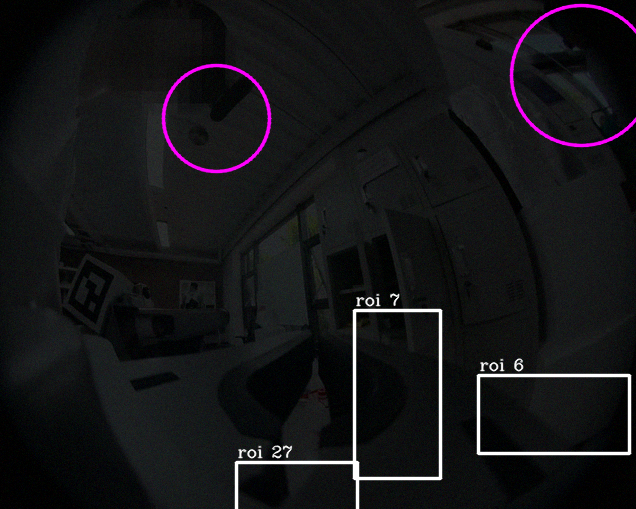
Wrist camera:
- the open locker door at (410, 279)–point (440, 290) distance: 18 cm
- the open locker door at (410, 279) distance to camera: 38 cm
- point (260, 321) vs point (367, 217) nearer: point (367, 217)
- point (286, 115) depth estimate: 128 cm
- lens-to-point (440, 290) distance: 43 cm
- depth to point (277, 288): 269 cm
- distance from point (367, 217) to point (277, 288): 234 cm
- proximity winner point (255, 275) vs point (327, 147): point (327, 147)
